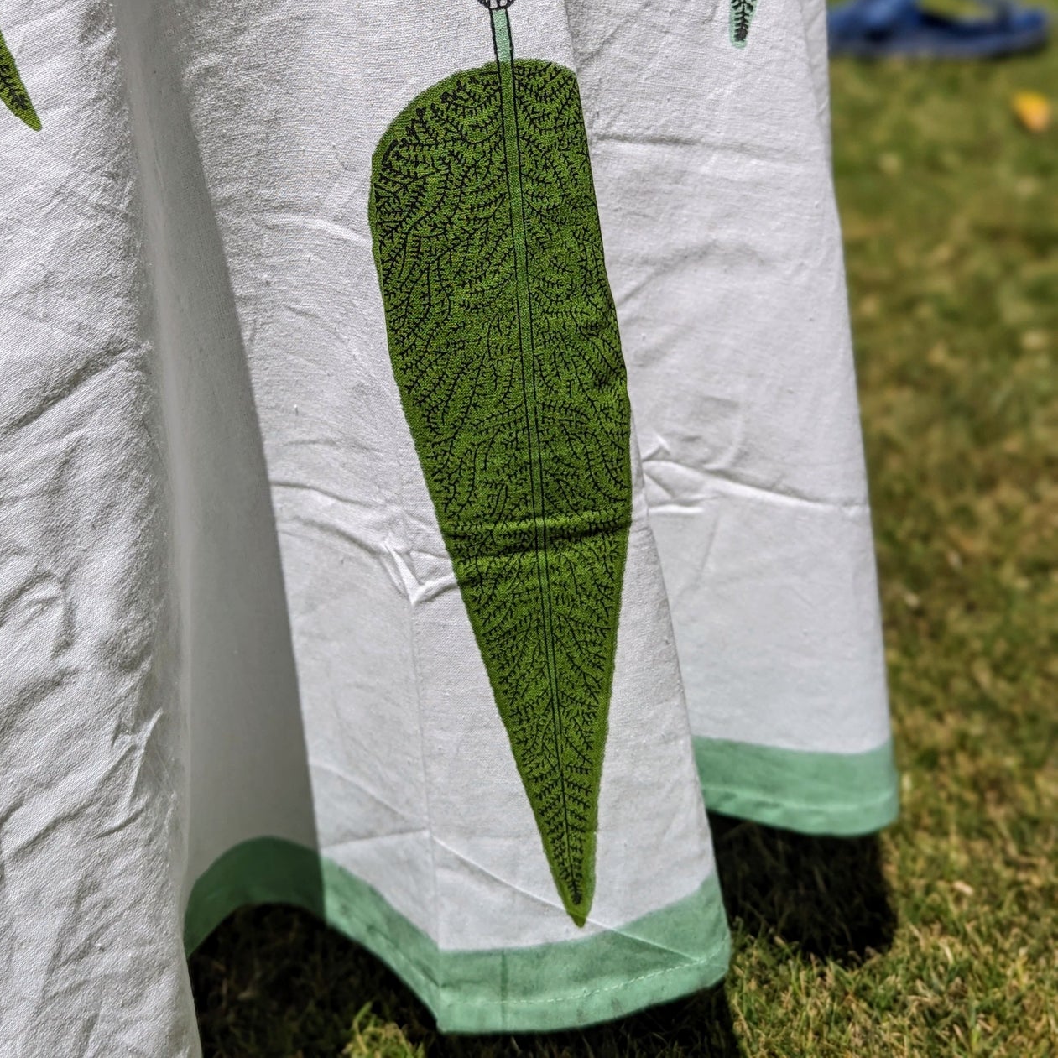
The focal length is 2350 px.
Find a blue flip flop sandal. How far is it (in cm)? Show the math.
Pixel: (933, 18)
Edges: (828, 15), (1049, 23)
Size in the image = √((1049 - 828)² + (23 - 15)²) = 221 px
Physical size ≈ 24.0 cm
Depth = focal length × physical size / size in the image = 2350 × 24.0 / 221 = 255.2 cm
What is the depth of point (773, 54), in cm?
99.9
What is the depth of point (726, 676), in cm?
108.2
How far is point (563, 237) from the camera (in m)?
0.952
